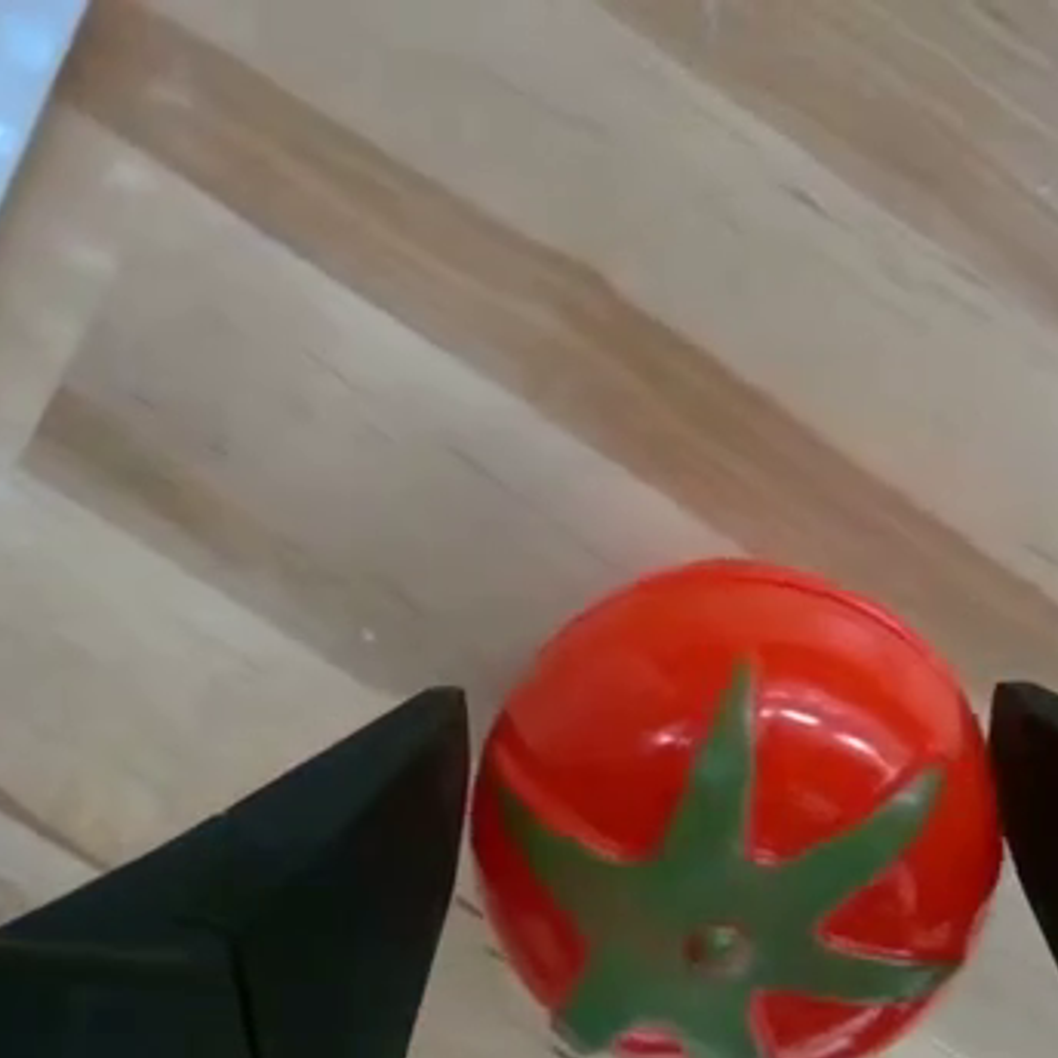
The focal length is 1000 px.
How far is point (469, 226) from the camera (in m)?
0.124
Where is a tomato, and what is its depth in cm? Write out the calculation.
Location: (739, 844)
Opposite edges: (484, 765), (994, 879)
Span in the image = sqrt((994 - 484)**2 + (879 - 765)**2) = 523 px
Actual span ~ 4.9 cm
Distance from the camera = focal length * actual span / span in the image = 1000 * 4.9 / 523 = 9.4 cm
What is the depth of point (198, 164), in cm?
12.3
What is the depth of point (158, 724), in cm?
13.8
